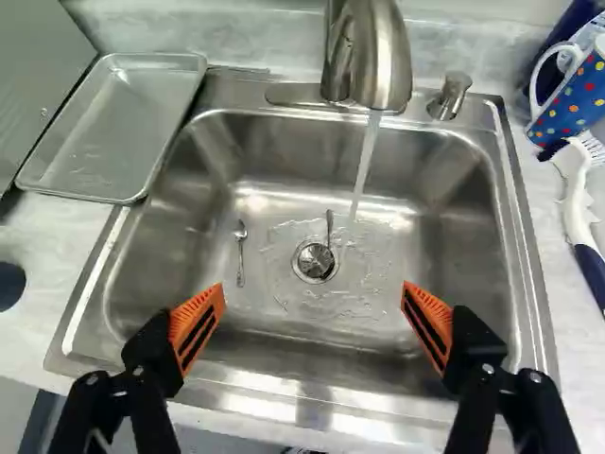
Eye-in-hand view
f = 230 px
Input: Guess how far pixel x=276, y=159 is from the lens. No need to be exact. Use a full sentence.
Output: The z-distance from the camera to pixel x=276, y=159 is 50 centimetres.
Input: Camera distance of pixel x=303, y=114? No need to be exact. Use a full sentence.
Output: Along the camera's viewing axis, pixel x=303, y=114 is 41 centimetres out.
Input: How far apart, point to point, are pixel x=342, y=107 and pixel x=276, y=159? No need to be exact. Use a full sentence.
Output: In the real scene, pixel x=342, y=107 and pixel x=276, y=159 are separated by 18 centimetres, point to point.
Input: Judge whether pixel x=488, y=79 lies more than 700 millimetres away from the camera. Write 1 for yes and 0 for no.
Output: 0
